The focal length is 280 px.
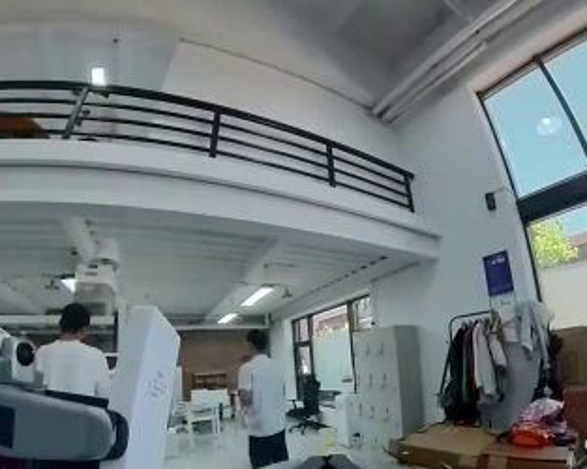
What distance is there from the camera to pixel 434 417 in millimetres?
2623

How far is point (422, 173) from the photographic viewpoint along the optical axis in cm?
367.8

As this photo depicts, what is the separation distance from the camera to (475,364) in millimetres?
1951

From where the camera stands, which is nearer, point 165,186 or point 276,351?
point 165,186

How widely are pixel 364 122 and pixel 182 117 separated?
2424 millimetres

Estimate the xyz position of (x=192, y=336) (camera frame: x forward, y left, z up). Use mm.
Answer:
(5328, 2074, -1938)

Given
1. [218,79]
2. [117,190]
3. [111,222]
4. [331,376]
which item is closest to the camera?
[117,190]

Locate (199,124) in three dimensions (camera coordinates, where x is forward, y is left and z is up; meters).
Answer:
(2.815, 0.907, 1.085)

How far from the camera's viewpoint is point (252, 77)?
3.46 m

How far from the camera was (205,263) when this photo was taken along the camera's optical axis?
3.69m

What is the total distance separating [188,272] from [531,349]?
13.398 ft

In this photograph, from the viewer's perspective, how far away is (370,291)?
13.621ft

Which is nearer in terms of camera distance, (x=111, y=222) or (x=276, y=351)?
(x=111, y=222)

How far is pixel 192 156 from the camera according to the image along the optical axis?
229.0 cm

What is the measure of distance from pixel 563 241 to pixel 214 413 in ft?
18.01

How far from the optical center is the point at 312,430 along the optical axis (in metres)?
4.36

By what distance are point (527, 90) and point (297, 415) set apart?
6432 millimetres
